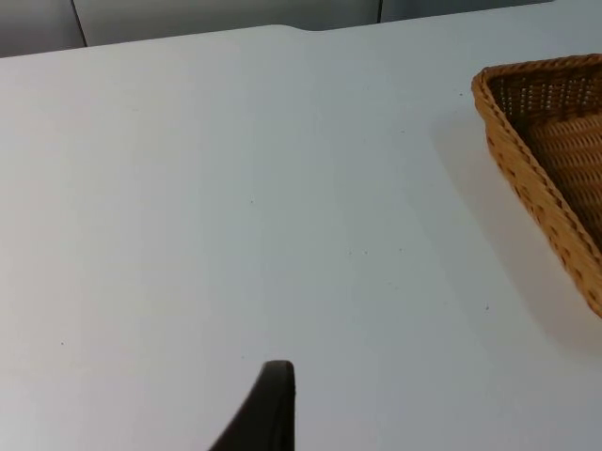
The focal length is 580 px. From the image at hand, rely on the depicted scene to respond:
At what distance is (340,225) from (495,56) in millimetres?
339

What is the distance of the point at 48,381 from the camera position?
0.427m

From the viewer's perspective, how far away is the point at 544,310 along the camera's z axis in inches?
18.50

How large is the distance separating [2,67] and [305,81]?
36.0 cm

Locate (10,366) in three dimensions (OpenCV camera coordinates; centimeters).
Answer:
(-21.9, 9.8, 43.5)

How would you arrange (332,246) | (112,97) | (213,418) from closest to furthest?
1. (213,418)
2. (332,246)
3. (112,97)

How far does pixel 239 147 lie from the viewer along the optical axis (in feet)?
1.965

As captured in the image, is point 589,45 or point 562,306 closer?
point 562,306

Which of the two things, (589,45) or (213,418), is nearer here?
(213,418)

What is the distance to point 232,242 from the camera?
515mm

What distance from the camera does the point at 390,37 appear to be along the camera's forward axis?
0.736m

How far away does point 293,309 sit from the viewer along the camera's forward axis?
1.542 ft

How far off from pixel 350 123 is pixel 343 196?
0.111 meters

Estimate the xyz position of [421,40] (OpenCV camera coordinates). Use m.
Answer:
(0.148, -0.246, 0.731)

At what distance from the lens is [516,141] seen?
51.4cm

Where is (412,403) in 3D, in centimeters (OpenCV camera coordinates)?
(7.8, 12.1, 41.8)

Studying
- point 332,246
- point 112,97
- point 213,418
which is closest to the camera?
point 213,418

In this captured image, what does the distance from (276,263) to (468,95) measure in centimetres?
32.0

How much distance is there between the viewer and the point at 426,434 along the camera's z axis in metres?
0.404

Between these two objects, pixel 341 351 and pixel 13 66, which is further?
pixel 13 66

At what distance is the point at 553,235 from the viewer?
491 millimetres

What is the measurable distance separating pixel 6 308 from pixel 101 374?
106mm

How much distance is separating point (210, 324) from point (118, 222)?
0.475 feet
